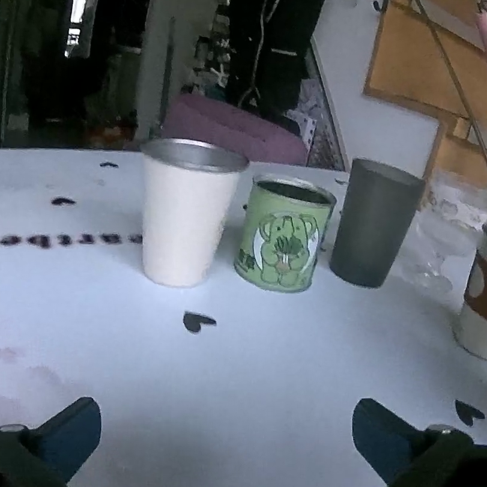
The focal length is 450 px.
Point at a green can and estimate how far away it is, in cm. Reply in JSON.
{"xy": [284, 234], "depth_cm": 35.4}
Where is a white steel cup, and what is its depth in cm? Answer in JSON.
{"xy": [185, 216], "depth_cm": 31.5}
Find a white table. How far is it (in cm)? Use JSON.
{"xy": [47, 330], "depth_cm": 27.2}
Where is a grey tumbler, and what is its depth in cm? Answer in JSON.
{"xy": [375, 222], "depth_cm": 38.6}
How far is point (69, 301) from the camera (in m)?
0.30
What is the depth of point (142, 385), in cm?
25.1
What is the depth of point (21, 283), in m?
0.31
